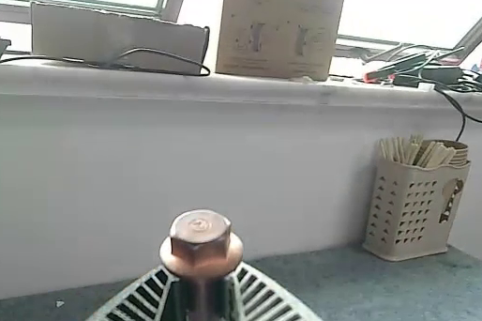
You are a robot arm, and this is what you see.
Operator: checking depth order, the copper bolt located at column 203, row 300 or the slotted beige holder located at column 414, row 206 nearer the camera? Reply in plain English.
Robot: The copper bolt located at column 203, row 300 and the slotted beige holder located at column 414, row 206 differ in depth, and the closer of them is the copper bolt.
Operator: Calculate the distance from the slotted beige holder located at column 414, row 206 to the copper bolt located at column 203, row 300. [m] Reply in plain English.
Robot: The slotted beige holder located at column 414, row 206 and the copper bolt located at column 203, row 300 are 0.608 meters apart.
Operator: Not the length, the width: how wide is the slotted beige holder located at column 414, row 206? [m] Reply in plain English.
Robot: The span of the slotted beige holder located at column 414, row 206 from edge to edge is 0.141 meters.
